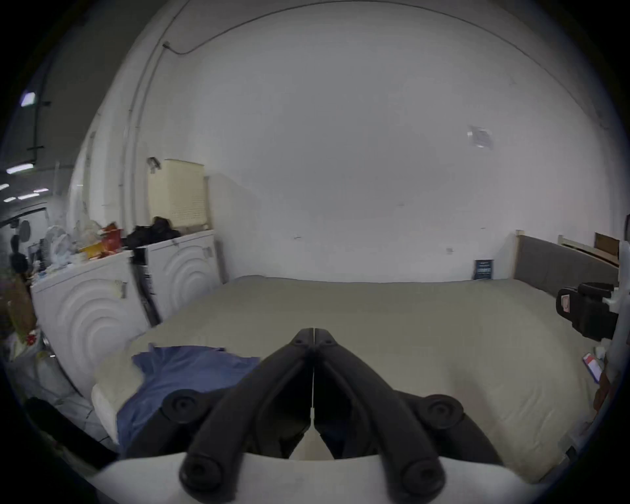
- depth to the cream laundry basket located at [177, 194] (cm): 89
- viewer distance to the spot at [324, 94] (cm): 93
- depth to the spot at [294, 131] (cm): 105
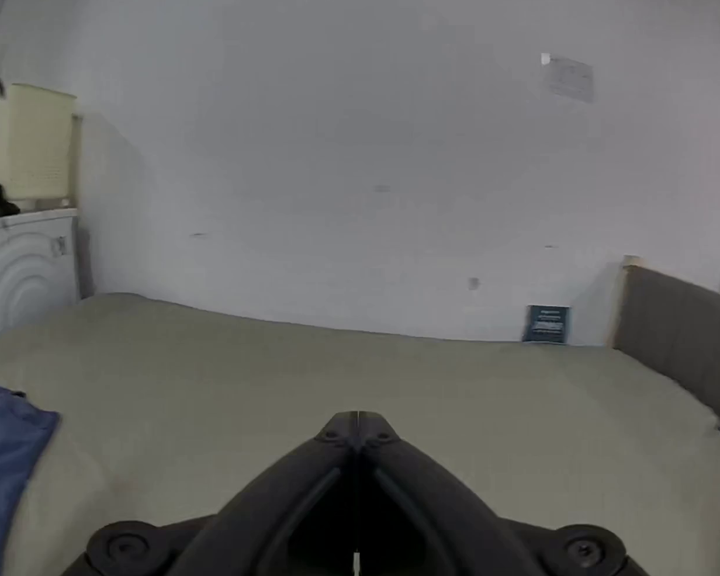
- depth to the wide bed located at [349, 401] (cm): 68
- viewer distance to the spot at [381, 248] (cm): 108
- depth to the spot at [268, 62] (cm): 95
